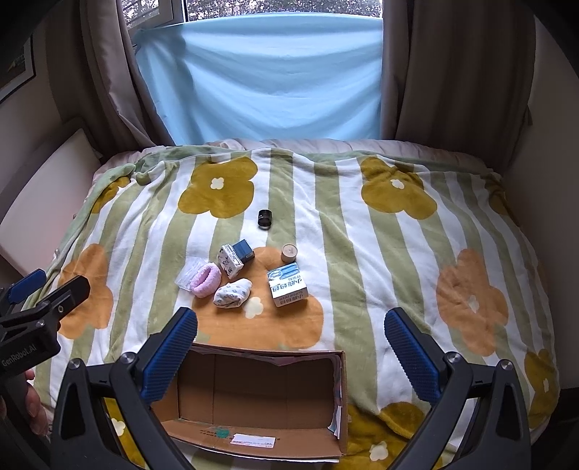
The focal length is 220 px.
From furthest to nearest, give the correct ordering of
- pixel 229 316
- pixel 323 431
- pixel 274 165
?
pixel 274 165 → pixel 229 316 → pixel 323 431

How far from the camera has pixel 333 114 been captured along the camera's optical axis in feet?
2.52

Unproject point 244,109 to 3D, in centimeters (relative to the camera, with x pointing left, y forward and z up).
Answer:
(17.8, 76.7, 53.4)

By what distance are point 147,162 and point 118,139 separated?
11.15 inches

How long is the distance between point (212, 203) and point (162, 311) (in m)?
0.30

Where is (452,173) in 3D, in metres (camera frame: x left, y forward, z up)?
(-0.542, 0.568, 0.230)

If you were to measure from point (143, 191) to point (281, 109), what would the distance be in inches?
23.44

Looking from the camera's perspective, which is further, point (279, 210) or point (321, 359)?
point (279, 210)

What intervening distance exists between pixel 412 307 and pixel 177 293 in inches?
19.56

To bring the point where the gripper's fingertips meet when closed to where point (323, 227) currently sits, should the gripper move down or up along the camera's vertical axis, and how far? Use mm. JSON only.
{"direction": "up", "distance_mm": 69}

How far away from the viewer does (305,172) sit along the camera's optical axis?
59.8 centimetres

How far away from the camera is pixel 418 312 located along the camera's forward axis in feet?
1.21

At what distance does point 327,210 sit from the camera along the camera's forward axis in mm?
527

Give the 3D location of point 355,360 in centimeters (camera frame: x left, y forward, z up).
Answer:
(-11.3, 33.1, -20.1)

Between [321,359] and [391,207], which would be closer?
[321,359]

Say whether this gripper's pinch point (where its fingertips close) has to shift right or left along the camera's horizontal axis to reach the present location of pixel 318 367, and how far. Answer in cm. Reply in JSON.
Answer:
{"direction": "right", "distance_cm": 4.9}

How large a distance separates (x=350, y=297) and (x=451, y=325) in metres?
0.23

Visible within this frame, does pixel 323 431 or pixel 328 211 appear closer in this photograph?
pixel 323 431

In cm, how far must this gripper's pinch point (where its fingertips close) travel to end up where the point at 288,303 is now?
28.7

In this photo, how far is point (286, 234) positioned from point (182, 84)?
2.510ft

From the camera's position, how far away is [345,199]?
540 millimetres

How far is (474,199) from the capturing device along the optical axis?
0.52 meters

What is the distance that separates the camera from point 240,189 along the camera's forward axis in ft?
1.91

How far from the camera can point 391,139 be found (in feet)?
2.46

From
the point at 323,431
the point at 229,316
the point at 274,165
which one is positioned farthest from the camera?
the point at 274,165

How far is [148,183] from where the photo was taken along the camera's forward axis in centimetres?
61.9

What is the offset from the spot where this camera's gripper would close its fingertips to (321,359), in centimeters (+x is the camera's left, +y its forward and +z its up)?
(-5.5, 21.1, -16.3)
